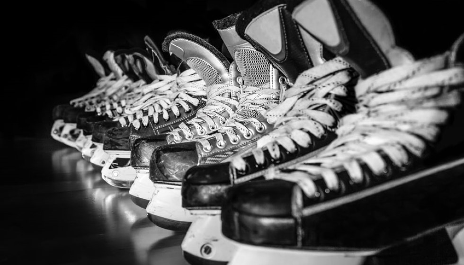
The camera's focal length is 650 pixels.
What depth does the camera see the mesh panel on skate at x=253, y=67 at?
36.6 inches.
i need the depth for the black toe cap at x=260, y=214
24.9 inches.
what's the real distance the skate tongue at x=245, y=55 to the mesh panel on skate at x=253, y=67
0.8 inches.
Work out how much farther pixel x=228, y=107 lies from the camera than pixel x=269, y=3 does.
10.7 inches.
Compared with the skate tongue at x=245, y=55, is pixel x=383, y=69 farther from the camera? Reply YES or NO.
NO.
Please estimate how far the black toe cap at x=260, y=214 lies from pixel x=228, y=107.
16.6 inches.
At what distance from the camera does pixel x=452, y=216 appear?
26.3 inches.
